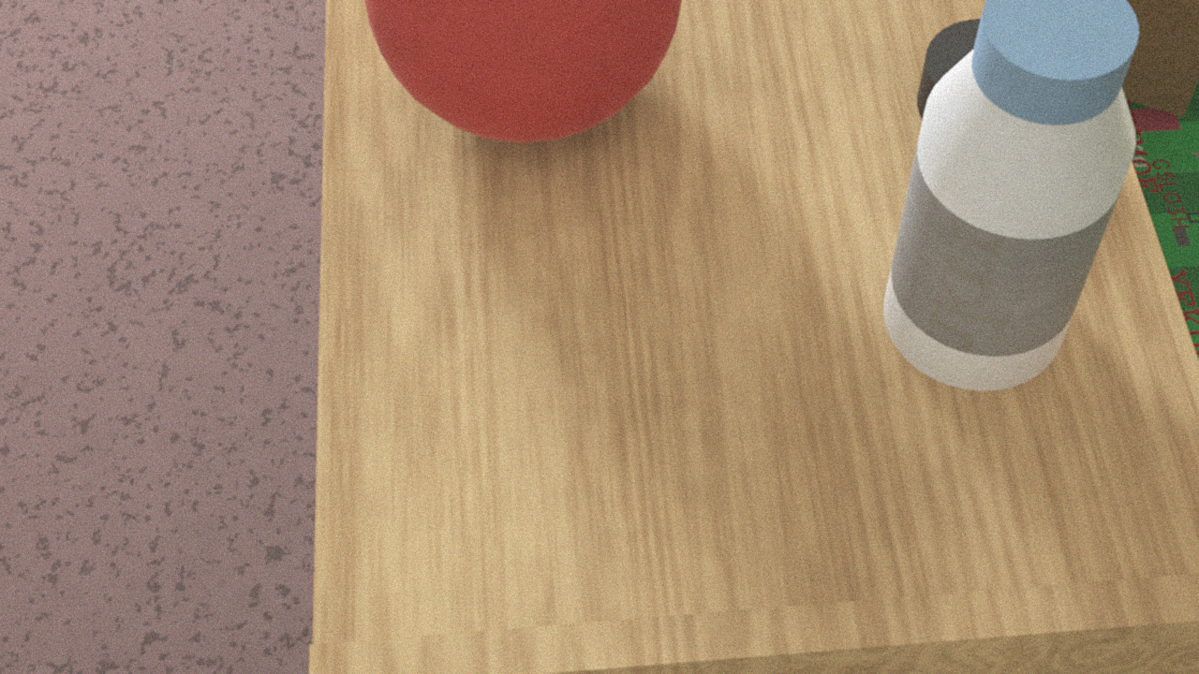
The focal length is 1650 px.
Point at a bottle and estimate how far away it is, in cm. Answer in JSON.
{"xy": [1013, 191], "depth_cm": 33.3}
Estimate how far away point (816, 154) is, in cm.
43.3
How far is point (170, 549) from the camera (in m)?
1.437
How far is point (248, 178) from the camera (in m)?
1.669
